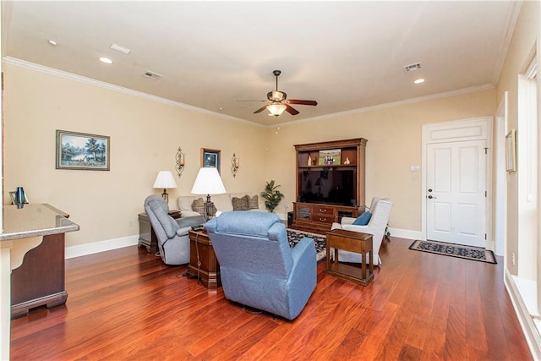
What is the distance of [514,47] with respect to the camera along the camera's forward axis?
9.06 ft

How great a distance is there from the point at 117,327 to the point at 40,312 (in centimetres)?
92

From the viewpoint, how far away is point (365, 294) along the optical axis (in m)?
2.80

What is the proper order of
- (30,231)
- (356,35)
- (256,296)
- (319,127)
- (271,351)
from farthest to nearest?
1. (319,127)
2. (356,35)
3. (256,296)
4. (271,351)
5. (30,231)

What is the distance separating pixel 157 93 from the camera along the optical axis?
15.8 feet

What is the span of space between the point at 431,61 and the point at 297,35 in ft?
6.60

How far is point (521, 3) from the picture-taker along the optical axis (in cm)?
234

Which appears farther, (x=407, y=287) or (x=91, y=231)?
(x=91, y=231)

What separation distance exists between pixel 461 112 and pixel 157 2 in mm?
5141

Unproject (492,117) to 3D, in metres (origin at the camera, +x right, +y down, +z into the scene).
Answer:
(3.84, -1.08, 4.37)

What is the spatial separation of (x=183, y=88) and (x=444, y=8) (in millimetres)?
3848

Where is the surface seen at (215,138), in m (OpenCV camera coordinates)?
(-1.34, -1.04, 6.19)

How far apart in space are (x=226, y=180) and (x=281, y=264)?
15.0ft

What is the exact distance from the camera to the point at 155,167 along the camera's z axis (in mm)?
5051

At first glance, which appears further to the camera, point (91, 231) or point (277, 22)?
point (91, 231)

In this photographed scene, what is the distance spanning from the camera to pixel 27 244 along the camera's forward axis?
1.63 meters

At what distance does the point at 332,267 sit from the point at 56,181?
4.32 m

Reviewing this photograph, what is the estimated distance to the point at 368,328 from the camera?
2.20m

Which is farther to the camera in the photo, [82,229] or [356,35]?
[82,229]

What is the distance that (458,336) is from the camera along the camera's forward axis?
6.81 feet

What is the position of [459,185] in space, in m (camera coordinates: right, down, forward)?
(3.53, 0.09, 4.71)

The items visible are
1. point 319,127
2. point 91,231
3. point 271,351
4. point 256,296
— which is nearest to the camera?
point 271,351

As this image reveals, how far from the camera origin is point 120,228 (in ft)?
15.0
